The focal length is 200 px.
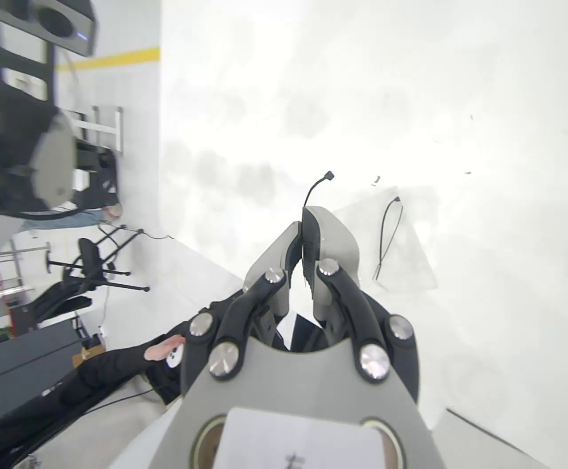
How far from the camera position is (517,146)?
16.1cm

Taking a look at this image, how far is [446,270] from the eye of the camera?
192mm

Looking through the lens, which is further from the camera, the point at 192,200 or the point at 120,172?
the point at 120,172

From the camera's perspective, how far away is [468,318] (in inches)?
7.35

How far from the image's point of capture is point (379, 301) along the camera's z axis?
227mm

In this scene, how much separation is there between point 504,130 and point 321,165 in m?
0.17

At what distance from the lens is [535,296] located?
163 millimetres

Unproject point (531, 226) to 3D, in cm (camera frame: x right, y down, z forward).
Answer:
(18.7, 0.6, 16.1)

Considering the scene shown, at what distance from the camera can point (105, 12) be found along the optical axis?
1981 mm

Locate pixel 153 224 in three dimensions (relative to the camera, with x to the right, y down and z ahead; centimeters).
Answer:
(-150.8, 5.1, 201.9)

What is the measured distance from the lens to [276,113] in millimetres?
275

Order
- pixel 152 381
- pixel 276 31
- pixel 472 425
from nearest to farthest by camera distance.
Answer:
pixel 472 425
pixel 276 31
pixel 152 381

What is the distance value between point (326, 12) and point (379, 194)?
219 mm

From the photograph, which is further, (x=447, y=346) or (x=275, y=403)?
(x=447, y=346)

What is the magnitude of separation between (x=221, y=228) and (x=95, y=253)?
8.061 feet

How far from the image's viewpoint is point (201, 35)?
0.34m

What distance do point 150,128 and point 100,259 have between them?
1378 millimetres
